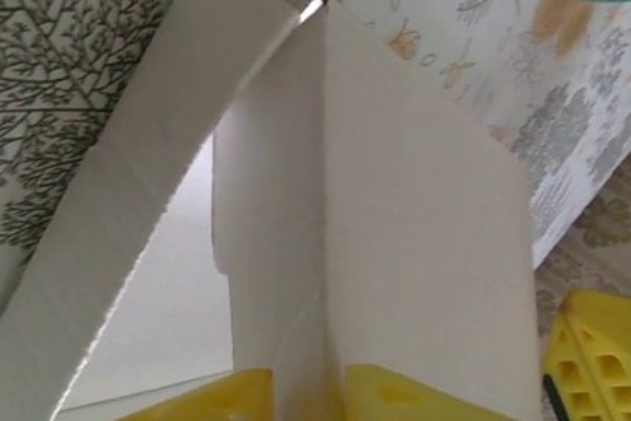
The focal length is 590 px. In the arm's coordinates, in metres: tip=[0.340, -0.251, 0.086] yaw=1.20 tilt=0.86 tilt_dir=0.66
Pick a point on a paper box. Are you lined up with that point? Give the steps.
Paper box: pixel (347, 223)
Where the gripper would land if lowered straight down: (139, 228)
Error right in the picture ≈ 0.027 m
Error up in the picture ≈ 0.004 m
Picture right, in the arm's axes = (cos(yaw), sin(yaw)) = (cos(1.20), sin(1.20)) = (0.362, 0.932)
Picture up, in the arm's axes = (-sin(yaw), cos(yaw)) = (-0.932, 0.362)
Move = error right × picture right + error up × picture up = 0.027 × (0.362, 0.932) + 0.004 × (-0.932, 0.362) = (0.006, 0.027) m
Goal = tip + move = (0.340, -0.251) + (0.006, 0.027) = (0.346, -0.224) m
Distance to move = √(0.006² + 0.027²) = 0.028 m
Lined up (within 0.02 m)? 0.028 ≥ 0.02, so no
